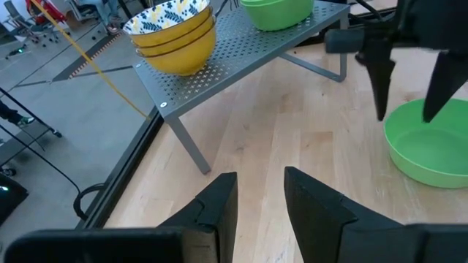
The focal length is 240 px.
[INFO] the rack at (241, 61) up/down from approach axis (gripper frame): up by 0.038 m
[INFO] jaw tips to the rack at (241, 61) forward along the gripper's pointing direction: 0.245 m
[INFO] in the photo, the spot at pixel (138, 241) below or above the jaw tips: below
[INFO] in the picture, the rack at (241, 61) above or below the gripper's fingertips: above
